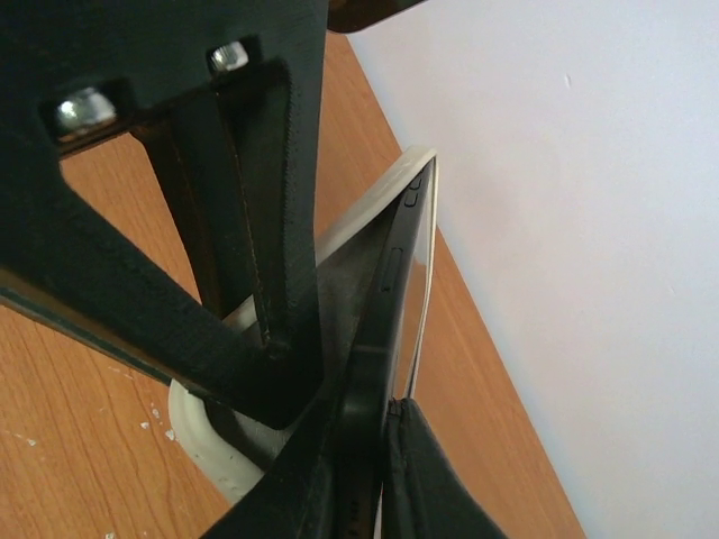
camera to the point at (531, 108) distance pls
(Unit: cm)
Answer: Around 42.9 centimeters
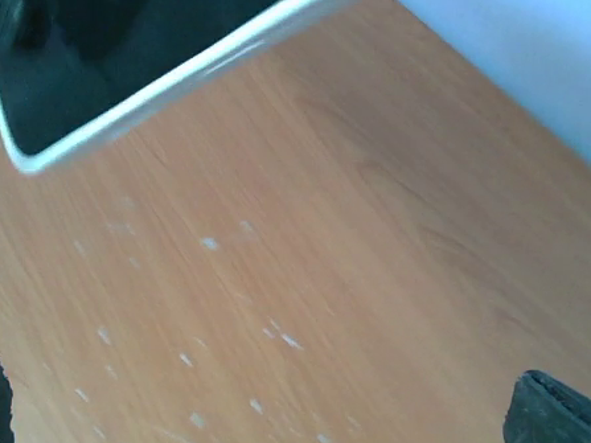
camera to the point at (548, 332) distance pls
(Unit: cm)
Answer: Around 45.0 centimeters
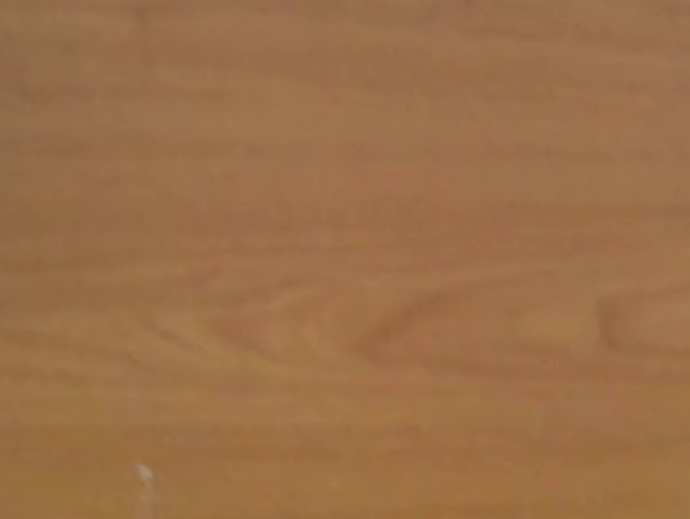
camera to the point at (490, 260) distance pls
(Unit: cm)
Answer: Around 42.3 centimeters
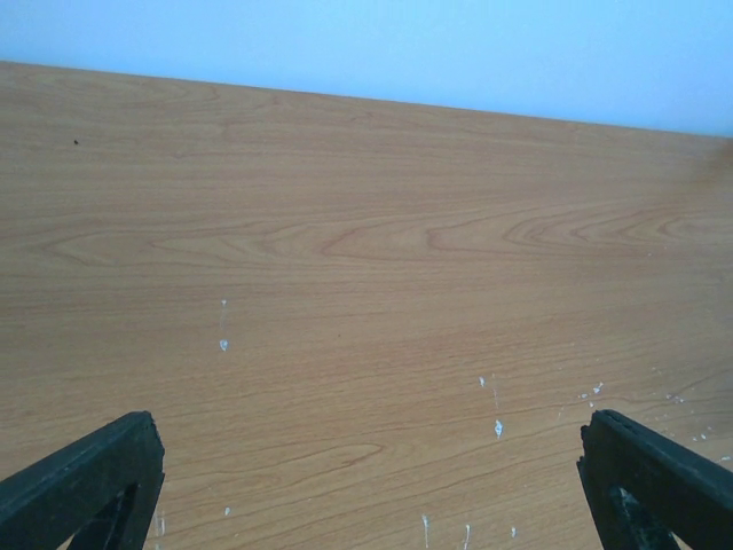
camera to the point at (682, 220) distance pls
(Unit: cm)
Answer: Around 58.0 centimeters
